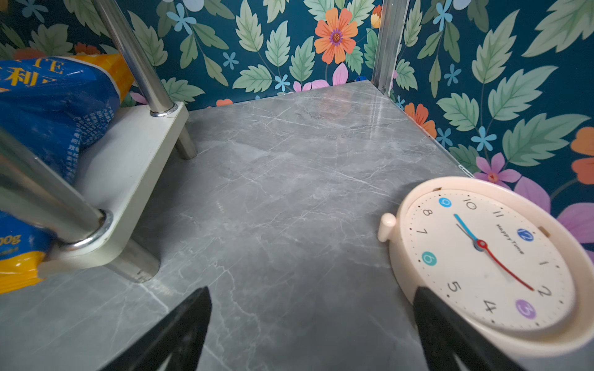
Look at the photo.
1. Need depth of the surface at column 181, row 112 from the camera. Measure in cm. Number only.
25.4
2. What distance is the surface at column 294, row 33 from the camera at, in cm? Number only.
38.5
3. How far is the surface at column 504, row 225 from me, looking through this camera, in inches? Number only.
6.6
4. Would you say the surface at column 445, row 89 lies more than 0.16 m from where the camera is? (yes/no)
yes
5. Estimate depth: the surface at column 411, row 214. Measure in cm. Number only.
17.6
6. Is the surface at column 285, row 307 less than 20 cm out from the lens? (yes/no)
yes
